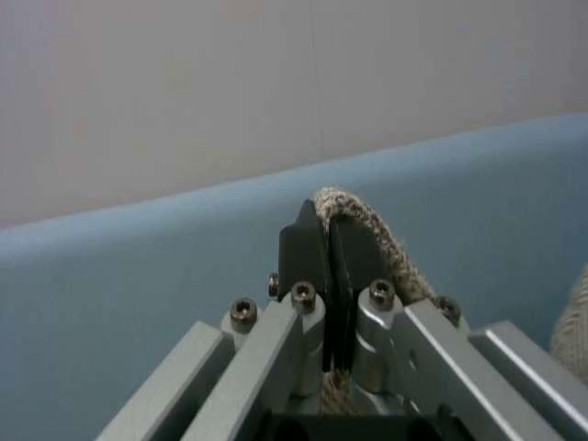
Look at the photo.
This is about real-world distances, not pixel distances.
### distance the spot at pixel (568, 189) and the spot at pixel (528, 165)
From the spot at pixel (568, 189) to the spot at pixel (528, 165) it is 3.8 inches.

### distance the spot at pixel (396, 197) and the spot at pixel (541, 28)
From the spot at pixel (396, 197) to the spot at pixel (541, 28) it is 19.3 inches.

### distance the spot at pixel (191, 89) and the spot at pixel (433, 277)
From the spot at pixel (191, 89) to the spot at pixel (433, 277) it is 23.2 inches.

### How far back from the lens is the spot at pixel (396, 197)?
The spot at pixel (396, 197) is at a depth of 22.7 inches.

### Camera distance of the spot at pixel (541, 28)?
From where the picture was taken, the spot at pixel (541, 28) is about 26.8 inches away.

